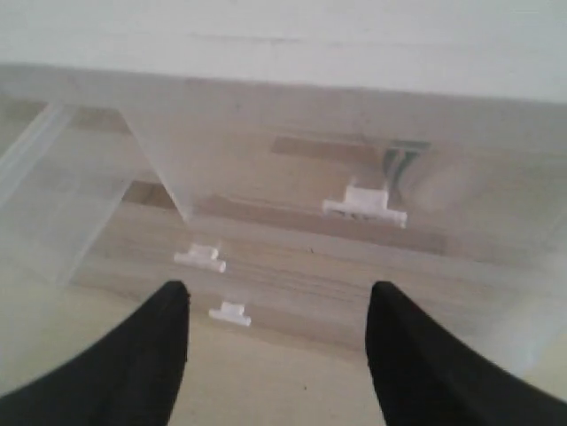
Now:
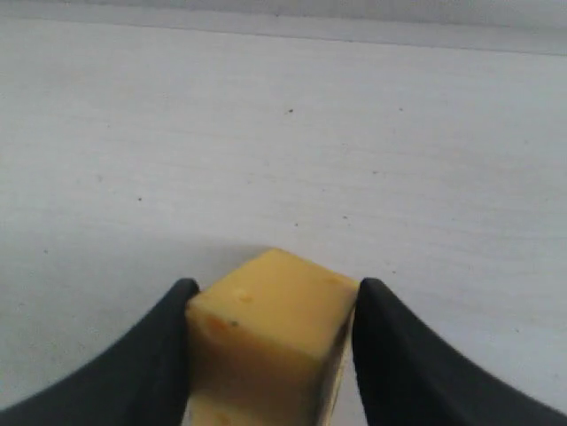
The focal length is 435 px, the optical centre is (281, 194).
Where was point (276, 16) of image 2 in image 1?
[305, 340]
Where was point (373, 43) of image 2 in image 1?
[355, 368]
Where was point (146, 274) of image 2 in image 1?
out of view
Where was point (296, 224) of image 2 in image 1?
out of view
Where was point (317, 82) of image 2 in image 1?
[325, 385]
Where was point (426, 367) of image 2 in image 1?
on the gripper
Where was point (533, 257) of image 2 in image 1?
out of view
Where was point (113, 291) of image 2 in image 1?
out of view
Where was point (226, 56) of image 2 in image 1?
[275, 359]
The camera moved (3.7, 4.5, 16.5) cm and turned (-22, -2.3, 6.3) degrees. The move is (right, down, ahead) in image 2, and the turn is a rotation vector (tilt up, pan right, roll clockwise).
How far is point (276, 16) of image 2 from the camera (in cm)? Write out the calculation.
In image 1: (305, 340)
Lens distortion: small
Corrected for the turn = (305, 340) rotated by (22, 2.3, -6.3) degrees = (327, 164)
Disparity in y = 164 - 16 = 148 px
Pixels from centre = 164 - 194 = -30 px
Depth = (focal length * move down - pixels from centre * move ahead) / disparity = (435 * 4.5 - (-30) * 16.5) / 148 = (1957.5 - (-495)) / 148 = 2452.5 / 148 = 16.6 cm
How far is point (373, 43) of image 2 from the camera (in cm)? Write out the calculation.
In image 1: (355, 368)
Lens distortion: small
Corrected for the turn = (355, 368) rotated by (22, 2.3, -6.3) degrees = (376, 184)
Disparity in y = 184 - 43 = 141 px
Pixels from centre = 184 - 194 = -10 px
Depth = (focal length * move down - pixels from centre * move ahead) / disparity = (435 * 4.5 - (-10) * 16.5) / 141 = (1957.5 - (-165)) / 141 = 2122.5 / 141 = 15.1 cm
